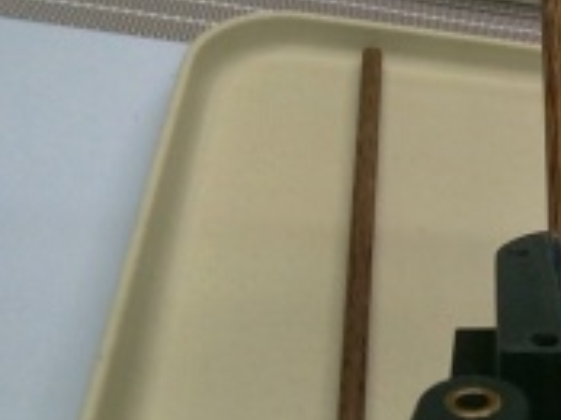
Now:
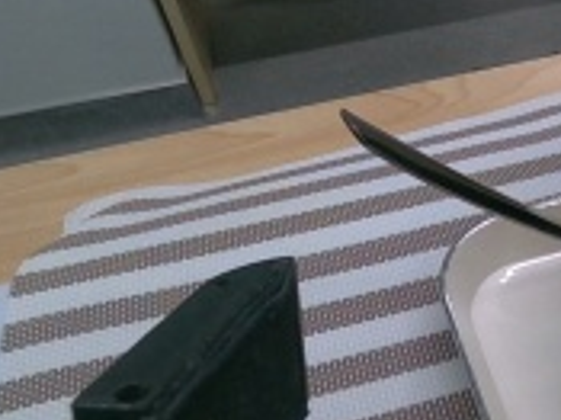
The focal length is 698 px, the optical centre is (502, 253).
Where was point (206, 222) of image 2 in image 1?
out of view
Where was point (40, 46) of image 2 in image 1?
out of view
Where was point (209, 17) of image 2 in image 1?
out of view
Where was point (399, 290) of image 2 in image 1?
out of view
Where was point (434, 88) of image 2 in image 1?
out of view
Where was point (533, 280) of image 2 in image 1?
out of view
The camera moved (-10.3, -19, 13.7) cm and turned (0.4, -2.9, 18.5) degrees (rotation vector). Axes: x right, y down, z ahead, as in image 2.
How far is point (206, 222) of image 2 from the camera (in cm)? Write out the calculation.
In image 1: out of view, so can't triangulate
Depth ≈ 25.5 cm
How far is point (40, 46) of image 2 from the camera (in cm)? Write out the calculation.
In image 1: out of view, so can't triangulate
Depth ≈ 114.4 cm
